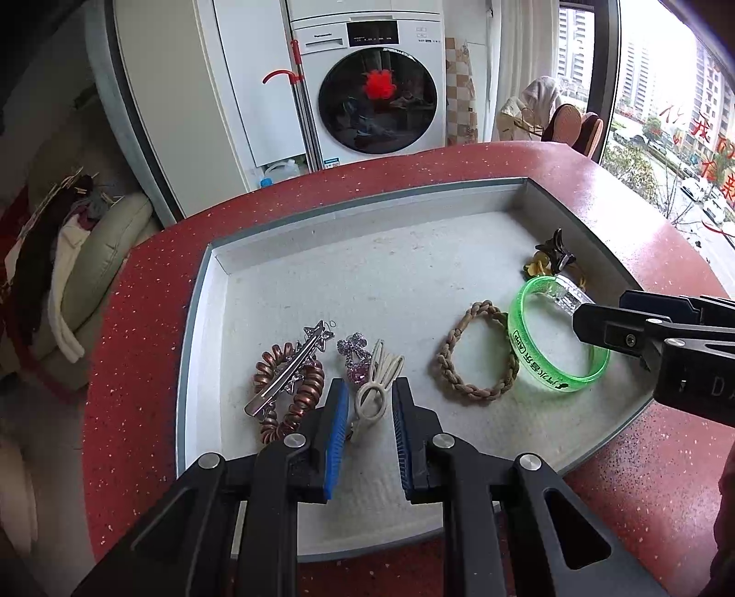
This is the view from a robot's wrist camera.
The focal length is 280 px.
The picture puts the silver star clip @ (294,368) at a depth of 5 in.
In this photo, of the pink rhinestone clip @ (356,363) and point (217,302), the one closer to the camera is the pink rhinestone clip @ (356,363).
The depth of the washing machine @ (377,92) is 34 in.
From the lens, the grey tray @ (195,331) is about 6 in away.
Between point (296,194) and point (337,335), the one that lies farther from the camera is point (296,194).
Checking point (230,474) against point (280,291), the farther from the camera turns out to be point (280,291).
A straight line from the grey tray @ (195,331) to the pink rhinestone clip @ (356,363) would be 4 in long.
